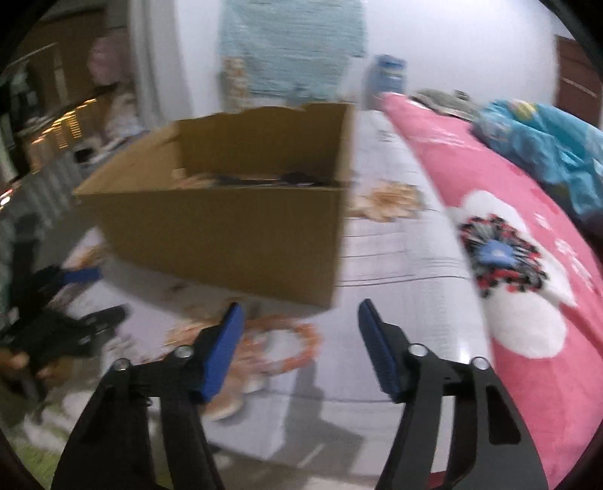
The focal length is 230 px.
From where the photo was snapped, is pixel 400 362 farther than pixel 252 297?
No

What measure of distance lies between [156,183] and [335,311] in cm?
32.8

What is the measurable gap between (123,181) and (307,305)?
294mm

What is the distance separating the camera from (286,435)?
113 mm

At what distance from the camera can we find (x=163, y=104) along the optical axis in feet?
4.456

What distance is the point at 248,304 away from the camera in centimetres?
18.8

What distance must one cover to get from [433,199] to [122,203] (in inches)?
12.23

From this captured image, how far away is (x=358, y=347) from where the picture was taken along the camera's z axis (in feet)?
0.488

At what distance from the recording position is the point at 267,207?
10.5 centimetres

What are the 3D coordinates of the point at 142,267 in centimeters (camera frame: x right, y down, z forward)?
(-18.1, 2.1, 22.4)

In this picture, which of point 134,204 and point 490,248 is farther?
point 490,248

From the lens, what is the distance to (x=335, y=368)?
0.142 m

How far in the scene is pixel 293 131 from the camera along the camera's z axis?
0.279 metres

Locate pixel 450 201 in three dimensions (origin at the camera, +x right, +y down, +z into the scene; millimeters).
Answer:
(192, -61, 243)

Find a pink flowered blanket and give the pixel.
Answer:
[519, 264]

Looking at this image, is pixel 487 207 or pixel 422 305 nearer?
pixel 422 305

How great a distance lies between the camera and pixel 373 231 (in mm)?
226

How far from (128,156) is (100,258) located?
15.3 cm

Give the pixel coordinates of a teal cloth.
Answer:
[546, 139]
